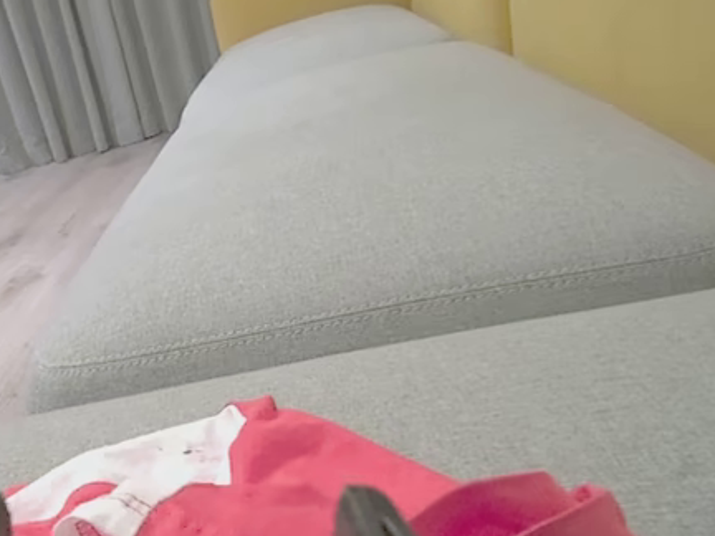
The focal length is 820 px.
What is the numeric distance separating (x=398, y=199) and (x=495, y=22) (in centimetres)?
105.0

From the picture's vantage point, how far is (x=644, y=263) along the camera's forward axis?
1.908ft

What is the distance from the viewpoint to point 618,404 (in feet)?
1.063

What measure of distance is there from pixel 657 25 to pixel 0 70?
328.5cm

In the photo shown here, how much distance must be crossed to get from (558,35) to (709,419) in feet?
3.394

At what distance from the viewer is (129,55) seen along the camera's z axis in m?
3.601

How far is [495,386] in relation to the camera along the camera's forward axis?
35.4 cm

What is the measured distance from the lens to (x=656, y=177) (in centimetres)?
67.4

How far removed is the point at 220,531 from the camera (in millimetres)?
208

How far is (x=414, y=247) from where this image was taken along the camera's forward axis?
615mm

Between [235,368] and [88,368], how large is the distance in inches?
4.34

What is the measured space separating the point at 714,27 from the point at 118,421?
0.618 meters

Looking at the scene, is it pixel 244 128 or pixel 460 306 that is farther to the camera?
pixel 244 128

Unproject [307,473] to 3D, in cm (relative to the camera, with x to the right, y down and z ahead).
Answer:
(-1.5, 6.6, 26.2)

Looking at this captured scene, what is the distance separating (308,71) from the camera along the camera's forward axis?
1569 millimetres

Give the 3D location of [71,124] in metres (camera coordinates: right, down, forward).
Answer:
(-1.256, -0.647, 3.657)

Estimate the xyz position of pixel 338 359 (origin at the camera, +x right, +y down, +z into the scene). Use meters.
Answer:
(-0.009, 0.045, 0.411)

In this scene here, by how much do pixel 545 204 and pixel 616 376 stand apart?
0.308 metres

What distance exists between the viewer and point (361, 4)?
2744 millimetres
